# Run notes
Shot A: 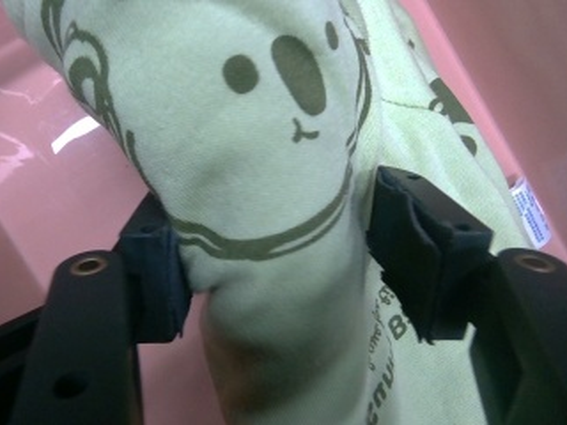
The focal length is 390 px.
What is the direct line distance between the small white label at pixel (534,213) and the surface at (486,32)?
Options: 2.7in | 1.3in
2.7in
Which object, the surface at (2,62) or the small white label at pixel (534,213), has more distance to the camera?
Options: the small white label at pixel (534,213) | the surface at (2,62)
the small white label at pixel (534,213)
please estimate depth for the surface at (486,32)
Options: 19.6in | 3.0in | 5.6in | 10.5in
5.6in
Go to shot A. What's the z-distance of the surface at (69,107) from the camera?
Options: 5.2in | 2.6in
5.2in
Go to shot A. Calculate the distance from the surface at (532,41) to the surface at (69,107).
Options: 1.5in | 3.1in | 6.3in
6.3in
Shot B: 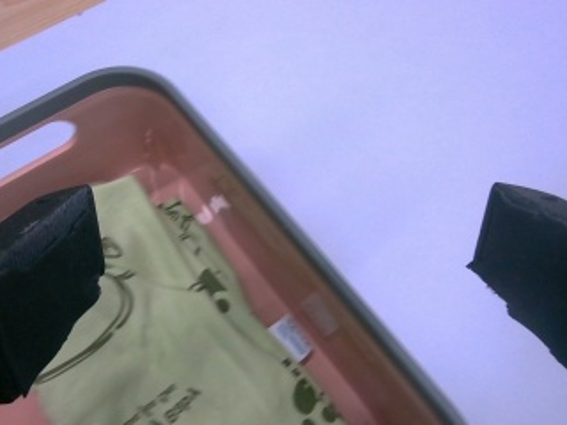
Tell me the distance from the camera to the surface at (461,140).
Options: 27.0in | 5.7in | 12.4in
12.4in
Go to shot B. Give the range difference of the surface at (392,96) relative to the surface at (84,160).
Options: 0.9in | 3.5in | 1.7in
3.5in
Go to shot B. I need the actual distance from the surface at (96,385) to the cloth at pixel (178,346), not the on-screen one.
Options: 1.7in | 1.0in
1.7in
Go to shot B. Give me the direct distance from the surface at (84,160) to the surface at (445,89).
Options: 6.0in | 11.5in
11.5in
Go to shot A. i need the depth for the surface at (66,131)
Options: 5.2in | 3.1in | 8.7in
5.2in
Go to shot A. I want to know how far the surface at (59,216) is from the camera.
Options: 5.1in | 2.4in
5.1in
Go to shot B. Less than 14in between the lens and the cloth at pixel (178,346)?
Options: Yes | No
Yes
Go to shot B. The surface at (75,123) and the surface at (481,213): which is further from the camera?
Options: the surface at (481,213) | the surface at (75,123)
the surface at (481,213)
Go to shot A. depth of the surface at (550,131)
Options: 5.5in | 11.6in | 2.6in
5.5in
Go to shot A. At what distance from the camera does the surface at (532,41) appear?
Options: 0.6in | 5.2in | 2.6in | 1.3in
5.2in
